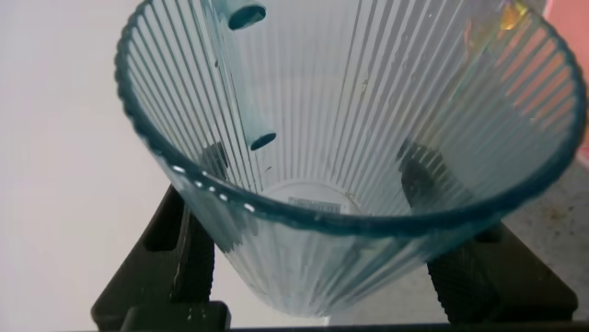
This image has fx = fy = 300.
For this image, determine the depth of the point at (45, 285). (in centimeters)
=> 36.1 cm
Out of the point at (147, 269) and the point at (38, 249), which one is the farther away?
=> the point at (38, 249)
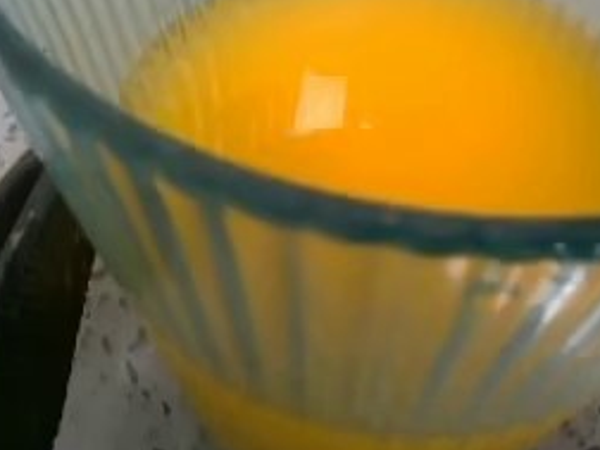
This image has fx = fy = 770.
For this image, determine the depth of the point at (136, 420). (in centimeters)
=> 14.4 cm
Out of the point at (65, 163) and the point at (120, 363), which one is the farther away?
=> the point at (120, 363)
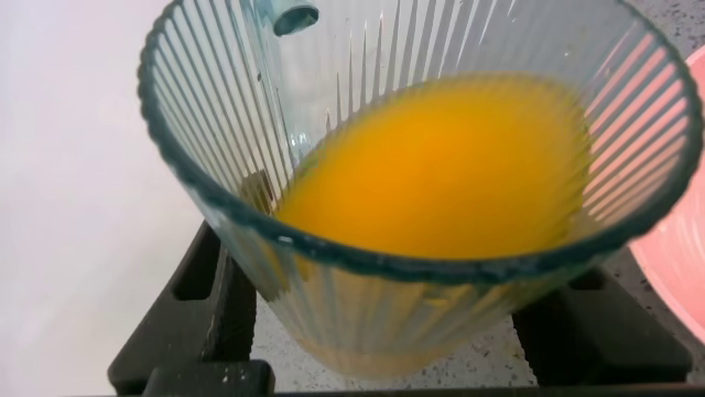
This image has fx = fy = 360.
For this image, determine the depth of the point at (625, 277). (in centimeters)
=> 16.8 cm
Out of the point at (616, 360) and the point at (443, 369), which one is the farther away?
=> the point at (443, 369)
